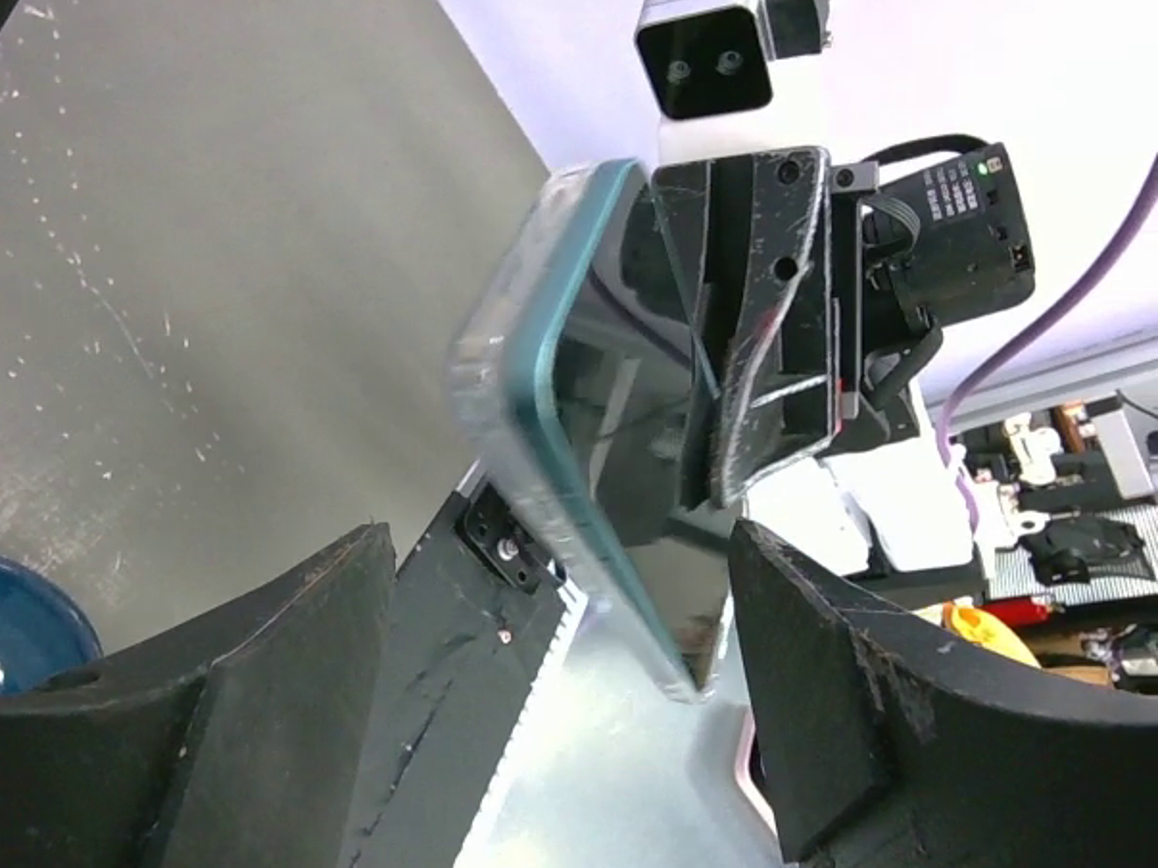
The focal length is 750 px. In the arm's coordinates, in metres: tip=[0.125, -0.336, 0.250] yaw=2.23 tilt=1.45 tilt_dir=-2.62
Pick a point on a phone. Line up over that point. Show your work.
Phone: pixel (579, 358)
Going straight down, the gripper lands at: (111, 692)
Offset right in the picture ≈ -0.016 m (measured parallel to the ground, though from here the point appears right of the landing spot)
Offset up in the picture ≈ 0.026 m
Picture right, in the arm's axes = (cos(yaw), sin(yaw)) = (cos(2.23), sin(2.23)) = (-0.612, 0.790)
Picture up, in the arm's axes = (-sin(yaw), cos(yaw)) = (-0.790, -0.612)
Move = offset right × picture right + offset up × picture up = -0.016 × (-0.612, 0.790) + 0.026 × (-0.790, -0.612) = (-0.011, -0.029) m
New position = tip + move = (0.125, -0.336) + (-0.011, -0.029) = (0.114, -0.365) m
Distance to move = √((-0.011)² + (-0.029)²) = 0.031 m
Lined up to begin with (within 0.02 m)? 0.031 ≥ 0.02, so no
